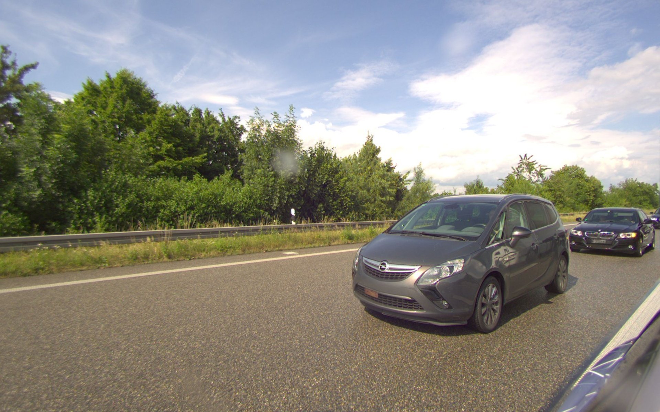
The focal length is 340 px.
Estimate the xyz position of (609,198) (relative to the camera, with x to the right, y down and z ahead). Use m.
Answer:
(47.12, -0.57, 56.64)

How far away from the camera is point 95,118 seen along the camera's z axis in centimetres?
1608

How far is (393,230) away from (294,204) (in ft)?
35.1

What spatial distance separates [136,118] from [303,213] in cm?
1030

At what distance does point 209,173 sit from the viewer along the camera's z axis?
19.5m

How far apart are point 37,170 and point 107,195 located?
1958 mm

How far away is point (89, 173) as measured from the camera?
11802mm

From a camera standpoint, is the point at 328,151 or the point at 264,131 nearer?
the point at 264,131

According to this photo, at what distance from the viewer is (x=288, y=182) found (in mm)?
15320

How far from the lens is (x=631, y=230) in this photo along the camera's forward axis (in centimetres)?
980

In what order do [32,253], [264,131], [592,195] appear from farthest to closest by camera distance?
[592,195] → [264,131] → [32,253]

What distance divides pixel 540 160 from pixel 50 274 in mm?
55677

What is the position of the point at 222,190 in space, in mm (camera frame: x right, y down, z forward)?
(-4242, -466, 14059)

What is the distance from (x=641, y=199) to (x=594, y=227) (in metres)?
93.1

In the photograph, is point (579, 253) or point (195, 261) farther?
point (579, 253)

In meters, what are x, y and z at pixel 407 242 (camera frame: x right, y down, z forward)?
(1.04, 0.49, 4.34)

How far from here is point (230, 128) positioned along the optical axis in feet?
73.2

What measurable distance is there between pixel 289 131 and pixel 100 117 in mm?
9074

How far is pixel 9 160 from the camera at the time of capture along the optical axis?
1054 cm

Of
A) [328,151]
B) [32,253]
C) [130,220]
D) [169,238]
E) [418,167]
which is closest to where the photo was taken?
[32,253]

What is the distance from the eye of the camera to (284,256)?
9.65 m

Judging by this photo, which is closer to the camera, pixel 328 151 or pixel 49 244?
pixel 49 244

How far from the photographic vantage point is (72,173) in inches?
429
